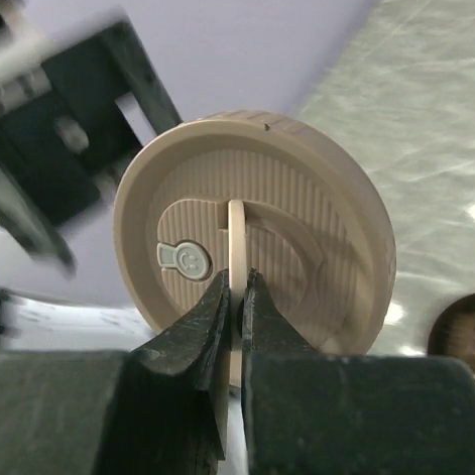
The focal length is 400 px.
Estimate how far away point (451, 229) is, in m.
0.463
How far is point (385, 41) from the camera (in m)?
0.642
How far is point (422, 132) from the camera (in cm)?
53.6
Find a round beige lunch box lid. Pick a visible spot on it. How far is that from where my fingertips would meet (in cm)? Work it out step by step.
Where the fingertips would meet: pixel (240, 280), depth ≈ 14.9 cm
Round beige lunch box lid: pixel (318, 223), depth ≈ 13.6 cm
Forward = object depth - fingertip depth = 13.6 - 14.9 = -1.3 cm
Right of the fingertips ≈ 2.7 cm
Down from the fingertips ≈ -2.1 cm
Straight-line distance = √(forward² + right² + down²) = √((-1.3)² + 2.7² + (-2.1)²) = 3.7 cm
